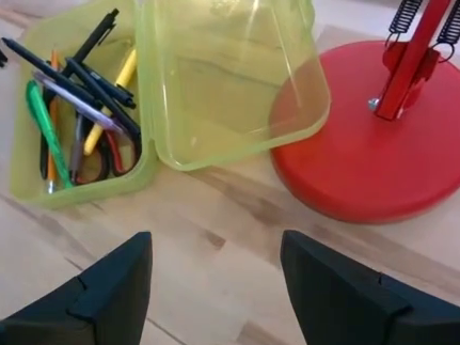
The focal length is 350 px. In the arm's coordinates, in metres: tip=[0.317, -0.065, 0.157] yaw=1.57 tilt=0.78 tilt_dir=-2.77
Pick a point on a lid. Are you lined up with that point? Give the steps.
Lid: at (225, 48)
Where the gripper would land if lowered straight down: (285, 292)
Offset right in the picture ~ -0.036 m
Offset up in the picture ~ 0.236 m
Picture right, in the arm's axes = (cos(yaw), sin(yaw)) = (cos(1.57), sin(1.57)) = (0.001, 1.000)
Picture up, in the arm's axes = (-sin(yaw), cos(yaw)) = (-1.000, 0.001)
Move = offset right * picture right + offset up * picture up = -0.036 * (0.001, 1.000) + 0.236 * (-1.000, 0.001) = (-0.236, -0.036) m
Goal = tip + move = (0.317, -0.065) + (-0.236, -0.036) = (0.081, -0.101) m
Distance to move = sqrt((-0.236)**2 + (-0.036)**2) = 0.239 m
Lined up (within 0.02 m)? 0.239 >= 0.02, so no
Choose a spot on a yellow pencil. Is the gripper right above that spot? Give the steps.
Yellow pencil: at (125, 75)
Where the gripper would land if lowered straight down: (285, 292)
Offset right in the picture ~ -0.137 m
Offset up in the picture ~ 0.216 m
Picture right, in the arm's axes = (cos(yaw), sin(yaw)) = (cos(1.57), sin(1.57)) = (0.001, 1.000)
Picture up, in the arm's axes = (-sin(yaw), cos(yaw)) = (-1.000, 0.001)
Move = offset right * picture right + offset up * picture up = -0.137 * (0.001, 1.000) + 0.216 * (-1.000, 0.001) = (-0.216, -0.137) m
Goal = tip + move = (0.317, -0.065) + (-0.216, -0.137) = (0.101, -0.202) m
Distance to move = sqrt((-0.216)**2 + (-0.137)**2) = 0.256 m
Lined up (within 0.02 m)? 0.256 >= 0.02, so no
